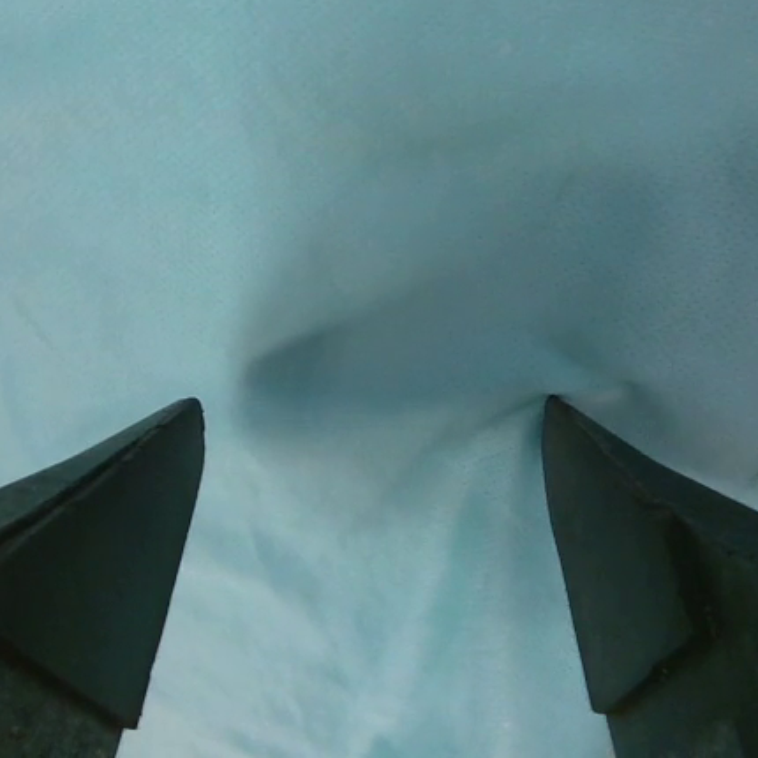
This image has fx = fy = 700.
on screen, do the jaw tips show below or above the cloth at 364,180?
Below
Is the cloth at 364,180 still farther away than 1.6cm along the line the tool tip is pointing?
Yes
